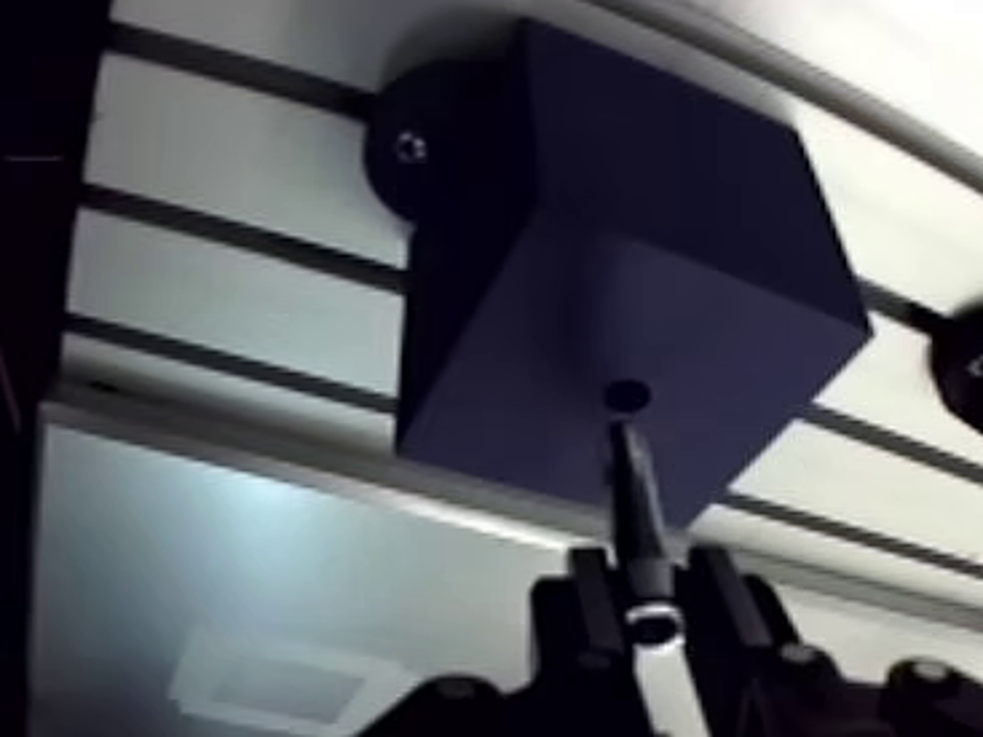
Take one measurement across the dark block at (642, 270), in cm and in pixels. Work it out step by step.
Physical span ~ 9.7 cm
Edges: (581, 499), (692, 88)
Apparent span = sqrt((692 - 581)**2 + (499 - 88)**2) = 426 px
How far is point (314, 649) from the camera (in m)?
0.422
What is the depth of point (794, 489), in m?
0.346
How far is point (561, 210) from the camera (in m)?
0.171
